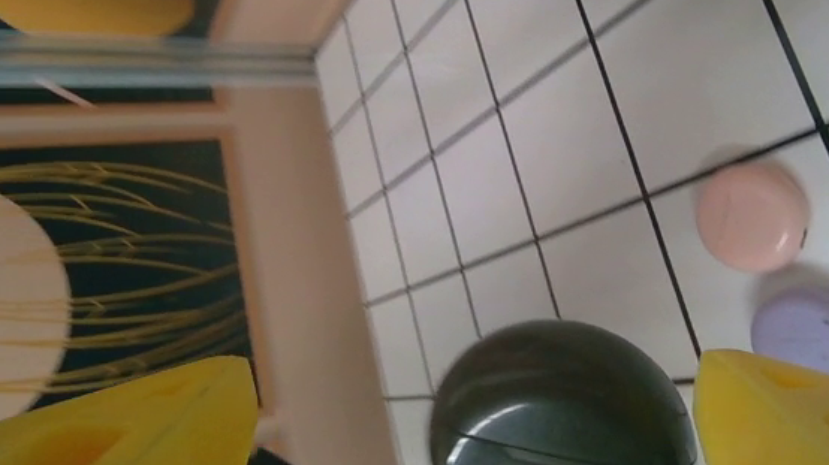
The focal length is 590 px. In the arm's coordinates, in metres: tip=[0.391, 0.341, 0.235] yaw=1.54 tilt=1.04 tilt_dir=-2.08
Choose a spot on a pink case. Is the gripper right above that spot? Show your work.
Pink case: pixel (751, 217)
Spot straight below the gripper: (541, 364)
Offset right in the image ≈ -0.073 m, ignoring height (the point only appears right of the landing spot because of the viewpoint)
Offset up in the image ≈ 0.000 m
Image right, in the arm's axes = (cos(yaw), sin(yaw)) = (cos(1.54), sin(1.54)) = (0.031, 1.000)
Image up, in the arm's axes = (-sin(yaw), cos(yaw)) = (-1.000, 0.031)
Move = offset right × image right + offset up × image up = -0.073 × (0.031, 1.000) + 0.000 × (-1.000, 0.031) = (-0.002, -0.073) m
New position = tip + move = (0.391, 0.341) + (-0.002, -0.073) = (0.389, 0.268) m
Distance to move = √((-0.002)² + (-0.073)²) = 0.073 m
Lined up (within 0.02 m)? 0.073 ≥ 0.02, so no
